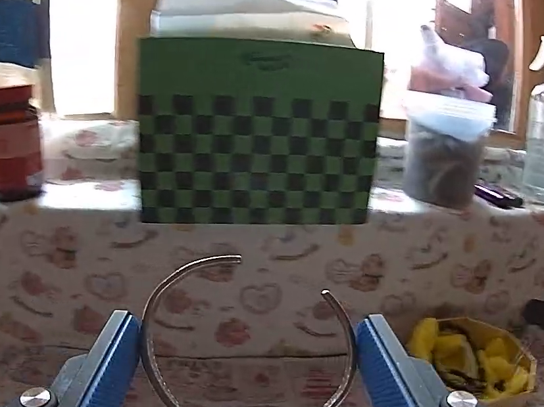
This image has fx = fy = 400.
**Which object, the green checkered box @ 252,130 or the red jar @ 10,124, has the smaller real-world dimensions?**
The red jar

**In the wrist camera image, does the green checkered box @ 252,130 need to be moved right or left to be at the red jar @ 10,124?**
Left

